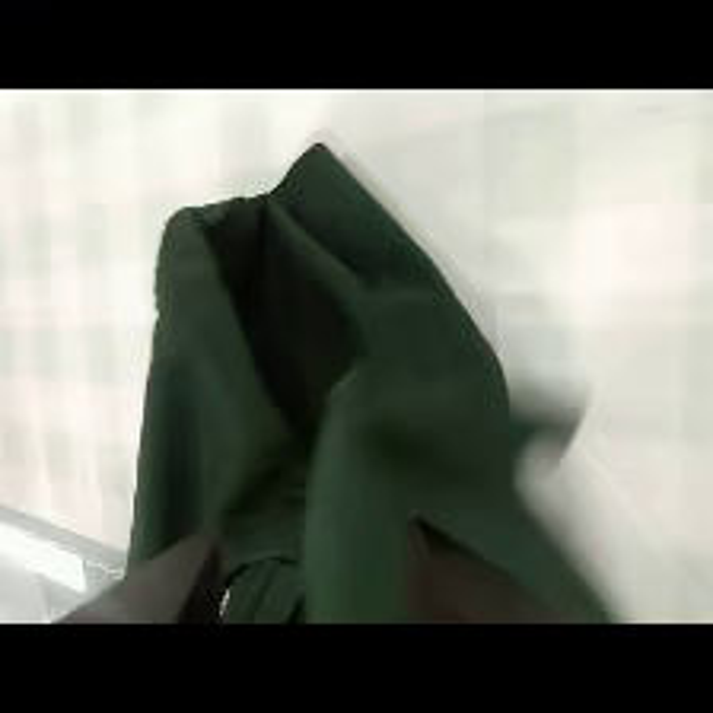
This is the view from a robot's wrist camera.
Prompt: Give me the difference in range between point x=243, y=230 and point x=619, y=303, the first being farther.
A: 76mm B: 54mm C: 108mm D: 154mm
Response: C: 108mm

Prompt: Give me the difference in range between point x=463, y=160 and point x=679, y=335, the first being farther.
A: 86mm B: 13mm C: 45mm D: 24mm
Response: C: 45mm

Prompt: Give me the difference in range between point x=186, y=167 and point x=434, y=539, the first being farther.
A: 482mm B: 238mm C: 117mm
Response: B: 238mm

